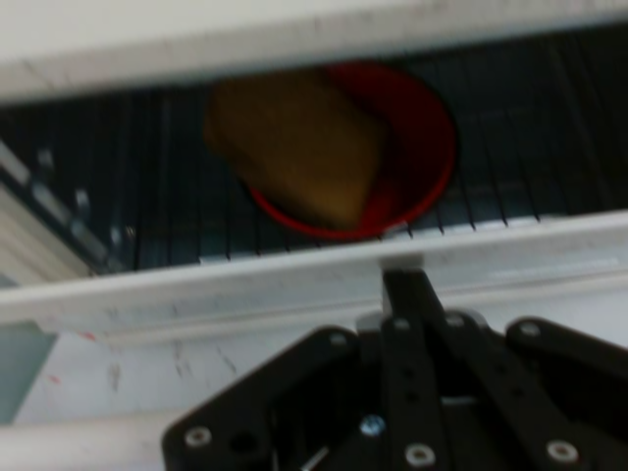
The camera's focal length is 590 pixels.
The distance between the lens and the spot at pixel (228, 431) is 10.8 centimeters.
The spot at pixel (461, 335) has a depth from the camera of 13.8 centimeters.
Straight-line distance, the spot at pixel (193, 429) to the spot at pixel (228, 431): 0.7 centimeters.
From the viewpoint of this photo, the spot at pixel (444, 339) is 13.7 centimeters away.
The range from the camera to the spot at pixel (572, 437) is 9.7 centimeters.
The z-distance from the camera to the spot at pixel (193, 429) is 11.0 centimeters.
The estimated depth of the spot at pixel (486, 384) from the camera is 11.4 centimeters.
